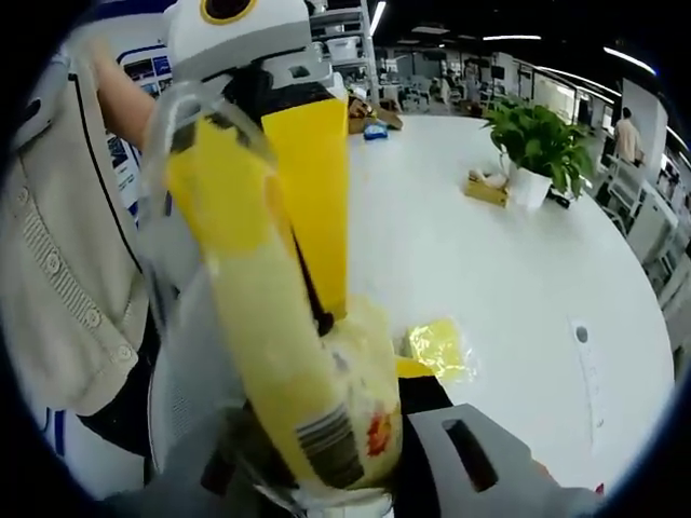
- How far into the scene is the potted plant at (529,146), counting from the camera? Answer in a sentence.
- The potted plant at (529,146) has a depth from the camera of 14.4 inches.
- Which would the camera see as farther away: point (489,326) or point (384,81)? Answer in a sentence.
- Comparing point (384,81) and point (489,326), the more distant object is point (384,81).
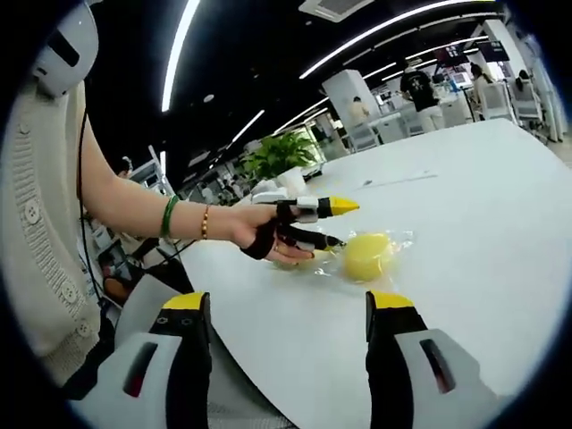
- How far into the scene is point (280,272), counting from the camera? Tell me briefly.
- Point (280,272) has a depth from the camera of 15.8 inches.
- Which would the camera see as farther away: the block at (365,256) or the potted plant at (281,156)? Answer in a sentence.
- Comparing the potted plant at (281,156) and the block at (365,256), the more distant object is the potted plant.
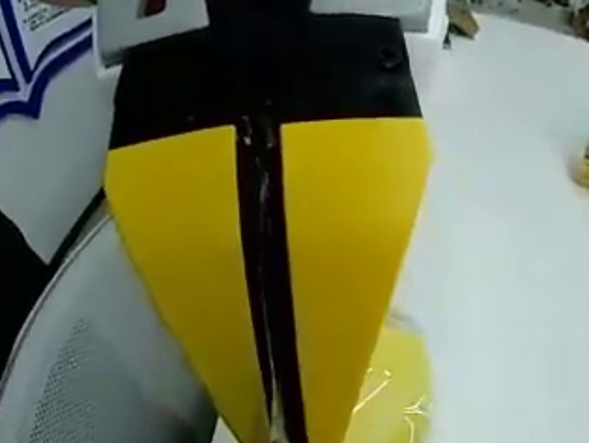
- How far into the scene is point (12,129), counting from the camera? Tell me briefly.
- Point (12,129) has a depth from the camera of 47.9 inches.
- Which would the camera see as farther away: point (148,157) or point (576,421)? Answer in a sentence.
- Comparing point (576,421) and point (148,157), the more distant object is point (576,421).
